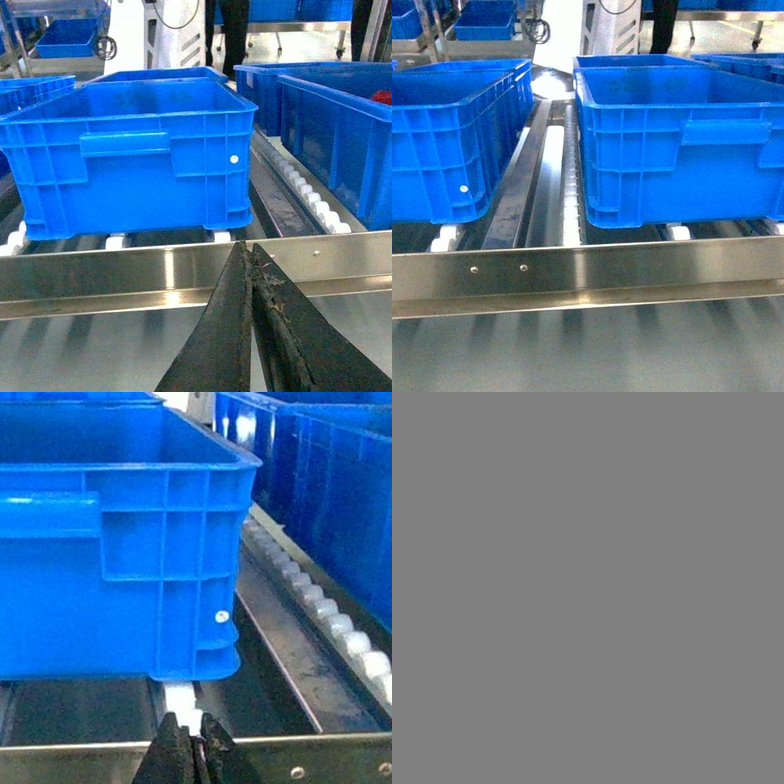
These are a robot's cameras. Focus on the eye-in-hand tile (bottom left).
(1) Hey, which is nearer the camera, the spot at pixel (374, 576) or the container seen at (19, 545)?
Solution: Should be the container seen at (19, 545).
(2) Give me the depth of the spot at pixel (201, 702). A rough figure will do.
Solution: It's roughly 45 cm from the lens.
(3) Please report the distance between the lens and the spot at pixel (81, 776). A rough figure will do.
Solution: The depth is 34 cm.
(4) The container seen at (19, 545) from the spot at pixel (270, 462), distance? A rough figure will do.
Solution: My estimate is 55 cm.
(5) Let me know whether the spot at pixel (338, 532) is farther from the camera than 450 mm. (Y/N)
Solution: Y
